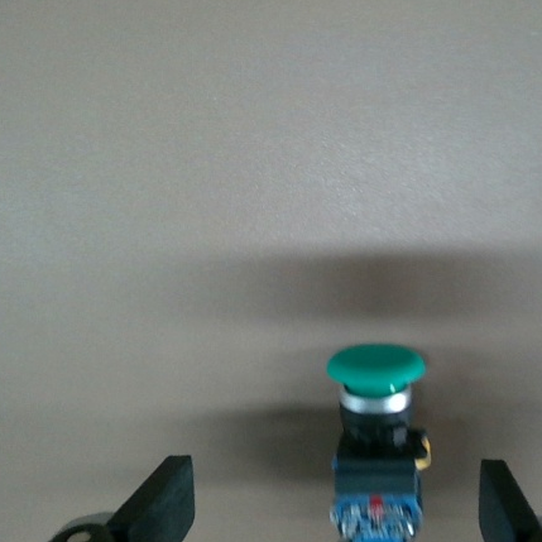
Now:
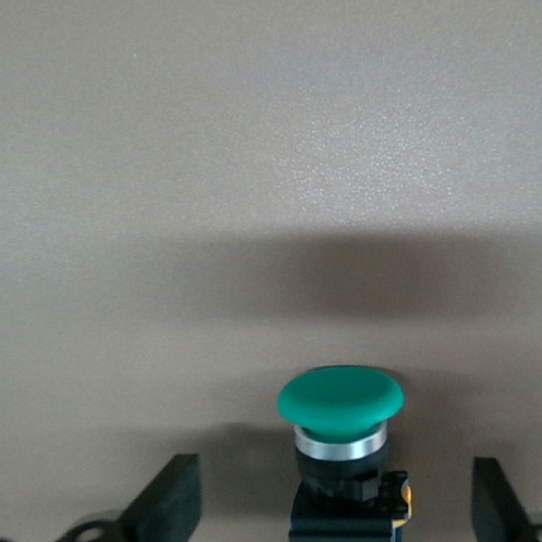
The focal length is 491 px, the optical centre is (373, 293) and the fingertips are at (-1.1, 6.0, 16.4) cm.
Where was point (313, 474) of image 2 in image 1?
[355, 424]
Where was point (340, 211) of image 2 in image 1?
[374, 221]
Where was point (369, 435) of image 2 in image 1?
[399, 393]
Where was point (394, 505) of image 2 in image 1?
[417, 451]
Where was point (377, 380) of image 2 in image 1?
[404, 353]
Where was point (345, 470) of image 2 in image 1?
[380, 421]
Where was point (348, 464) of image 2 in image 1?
[382, 416]
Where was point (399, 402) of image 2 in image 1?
[422, 370]
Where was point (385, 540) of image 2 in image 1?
[410, 476]
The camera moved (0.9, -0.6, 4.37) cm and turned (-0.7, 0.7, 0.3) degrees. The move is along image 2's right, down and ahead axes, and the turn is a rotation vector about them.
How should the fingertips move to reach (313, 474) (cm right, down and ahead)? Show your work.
Same point in image 1: (355, 424)
Lens distortion: small
Corrected for the turn = (355, 424) rotated by (0.7, -0.7, -0.3) degrees = (350, 418)
Parallax in y = 418 - 474 = -56 px
Pixels from centre = 418 - 293 = 125 px
Depth = (focal length * move down - pixels from centre * move ahead) / parallax = (491 * (-0.6) - 125 * 4.37) / (-56) = (-294.6 - 546.25) / (-56) = -840.85 / (-56) = 15.0 cm
Right of the camera = (x - centre x) * depth / focal length = (313 - 373) * 15.0 / 491 = -1.8 cm
Down from the camera = (y - centre y) * depth / focal length = (474 - 293) * 15.0 / 491 = 5.5 cm
From the fingertips = (right, down, depth) - fingertips = (-1.8, 5.5, 15.0) - (-1.1, 6.0, 16.4) = (-0.7, -0.5, -1.4) cm
Between the fingers? yes
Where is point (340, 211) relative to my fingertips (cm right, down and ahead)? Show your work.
Same point in image 1: (374, 221)
Lens distortion: small
Corrected for the turn = (374, 221) rotated by (0.7, -0.7, -0.3) degrees = (368, 215)
Parallax in x = 368 - 340 = 28 px
Pixels from centre = 368 - 373 = -5 px
Depth = (focal length * move right - pixels from centre * move ahead) / parallax = (491 * 0.9 - (-5) * 4.37) / 28 = (441.9 - (-21.85)) / 28 = 463.75 / 28 = 16.6 cm
Right of the camera = (x - centre x) * depth / focal length = (340 - 373) * 16.6 / 491 = -1.1 cm
Down from the camera = (y - centre y) * depth / focal length = (211 - 293) * 16.6 / 491 = -2.8 cm
From the fingertips = (right, down, depth) - fingertips = (-1.1, -2.8, 16.6) - (-1.1, 6.0, 16.4) = (0.0, -8.8, 0.2) cm
Between the fingers? no
